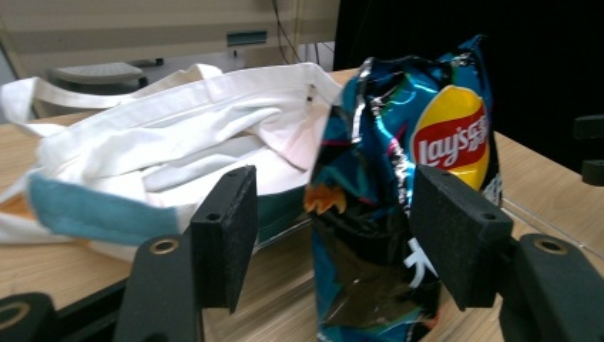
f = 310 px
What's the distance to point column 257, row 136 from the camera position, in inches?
15.4
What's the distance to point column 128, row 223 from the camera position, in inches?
7.1
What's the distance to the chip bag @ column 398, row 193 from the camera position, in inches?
4.9
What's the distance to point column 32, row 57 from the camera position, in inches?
44.0
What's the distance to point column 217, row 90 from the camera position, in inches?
14.6
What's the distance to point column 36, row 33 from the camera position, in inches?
42.7
